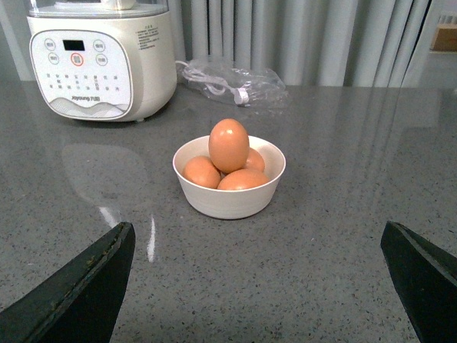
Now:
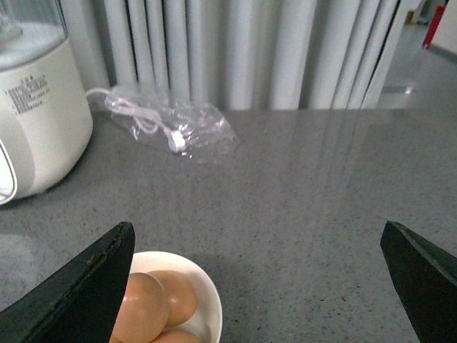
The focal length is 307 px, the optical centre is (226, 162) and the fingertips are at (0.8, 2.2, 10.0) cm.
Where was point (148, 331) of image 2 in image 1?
[235, 155]
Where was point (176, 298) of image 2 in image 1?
[251, 160]
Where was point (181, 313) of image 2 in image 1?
[254, 167]
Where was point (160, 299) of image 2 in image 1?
[244, 140]
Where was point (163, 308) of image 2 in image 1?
[245, 146]
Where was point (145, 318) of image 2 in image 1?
[235, 146]
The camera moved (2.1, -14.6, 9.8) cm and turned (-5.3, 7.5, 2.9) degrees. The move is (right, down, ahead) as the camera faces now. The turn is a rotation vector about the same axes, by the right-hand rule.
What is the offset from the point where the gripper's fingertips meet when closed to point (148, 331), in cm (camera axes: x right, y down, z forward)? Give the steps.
Same point in image 1: (235, 155)
Lens distortion: small
With the camera's turn undone = (235, 155) rotated by (5.3, -7.5, -2.9) degrees = (194, 127)
Shift in y = 127 - 331 = -204 px
Pixels from centre = 127 - 162 = -35 px
Depth = (focal length * move down - pixels from centre * move ahead) / shift = (307 * (-14.6) - (-35) * 9.8) / (-204) = (-4482.2 - (-343)) / (-204) = -4139.2 / (-204) = 20.3 cm
Right of the camera = (x - centre x) * depth / focal length = (148 - 226) * 20.3 / 307 = -5.2 cm
Down from the camera = (y - centre y) * depth / focal length = (331 - 162) * 20.3 / 307 = 11.2 cm
From the fingertips = (right, down, depth) - fingertips = (-5.2, 11.2, 20.3) - (0.8, 2.2, 10.0) = (-6.0, 9.0, 10.3) cm
Between the fingers? no
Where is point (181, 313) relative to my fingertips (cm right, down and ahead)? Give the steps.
Same point in image 1: (254, 167)
Lens distortion: small
With the camera's turn undone = (254, 167) rotated by (5.3, -7.5, -2.9) degrees = (213, 138)
Shift in y = 138 - 313 = -175 px
Pixels from centre = 138 - 162 = -24 px
Depth = (focal length * move down - pixels from centre * move ahead) / shift = (307 * (-14.6) - (-24) * 9.8) / (-175) = (-4482.2 - (-235.2)) / (-175) = -4247 / (-175) = 24.3 cm
Right of the camera = (x - centre x) * depth / focal length = (181 - 226) * 24.3 / 307 = -3.6 cm
Down from the camera = (y - centre y) * depth / focal length = (313 - 162) * 24.3 / 307 = 12.0 cm
From the fingertips = (right, down, depth) - fingertips = (-3.6, 12.0, 24.3) - (0.8, 2.2, 10.0) = (-4.4, 9.8, 14.3) cm
Between the fingers? no
